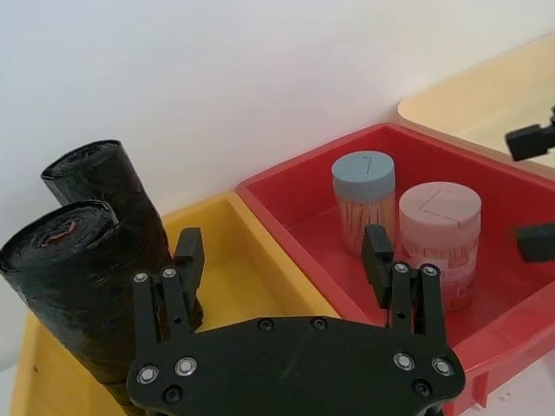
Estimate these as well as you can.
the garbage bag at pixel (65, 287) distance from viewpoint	5.6 in
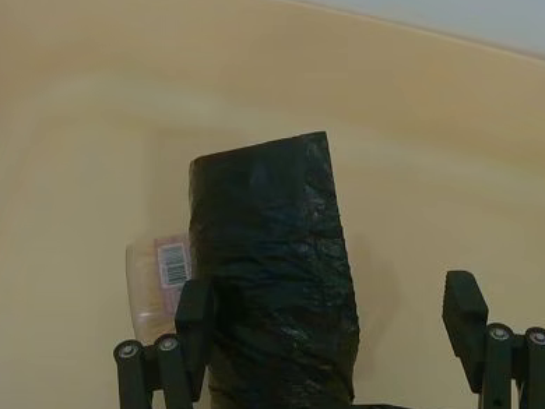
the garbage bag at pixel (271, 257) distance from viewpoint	6.7 in
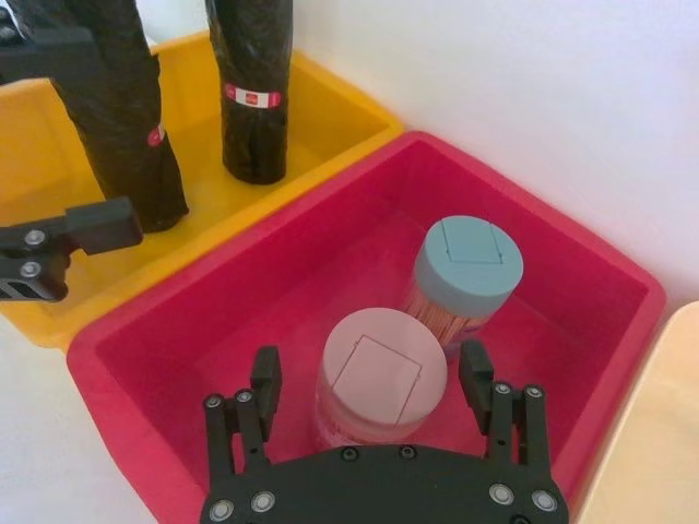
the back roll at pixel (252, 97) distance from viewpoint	10.4 in
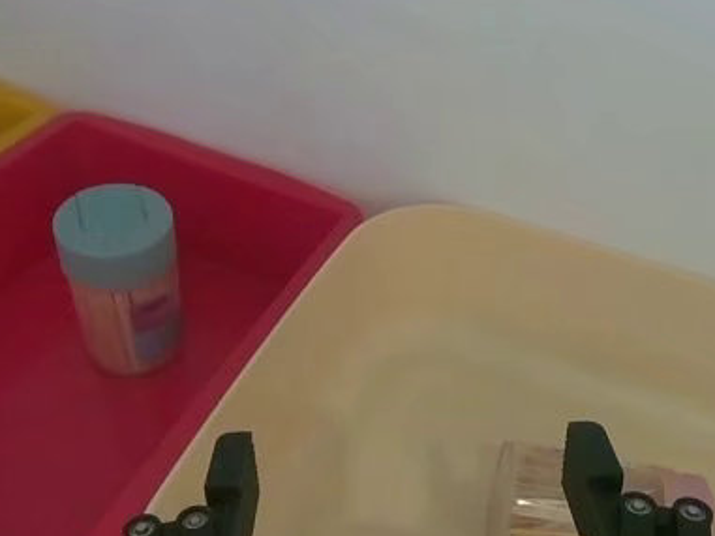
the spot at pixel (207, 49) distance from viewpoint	14.4 in
